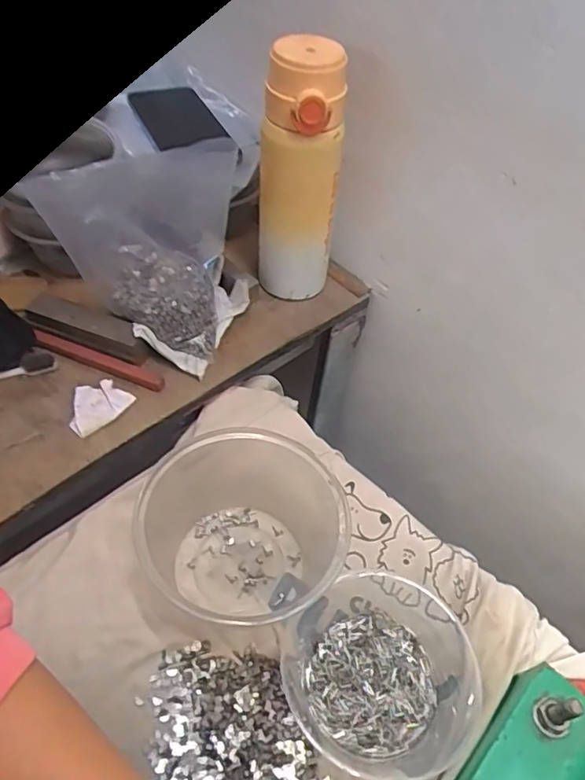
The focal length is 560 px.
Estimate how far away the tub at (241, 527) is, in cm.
42.1
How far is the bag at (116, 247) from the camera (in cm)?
47.4
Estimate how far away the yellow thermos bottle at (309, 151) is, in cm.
47.3
